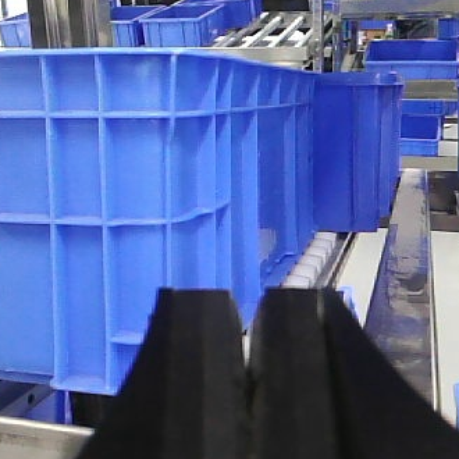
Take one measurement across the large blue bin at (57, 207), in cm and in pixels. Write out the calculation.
True span ≈ 16.5 cm
Edge pixels: (57, 52), (57, 385)
Span in pixels = 385 - 52 = 333 px
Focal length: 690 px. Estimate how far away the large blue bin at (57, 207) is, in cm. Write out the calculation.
Depth = focal length × true span / span in pixels = 690 × 16.5 / 333 = 34.2 cm
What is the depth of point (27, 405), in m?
0.42
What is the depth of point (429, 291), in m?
0.45
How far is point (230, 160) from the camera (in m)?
0.39
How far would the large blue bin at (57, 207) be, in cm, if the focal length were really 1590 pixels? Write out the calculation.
Depth = focal length × true span / span in pixels = 1590 × 16.5 / 333 = 78.8 cm
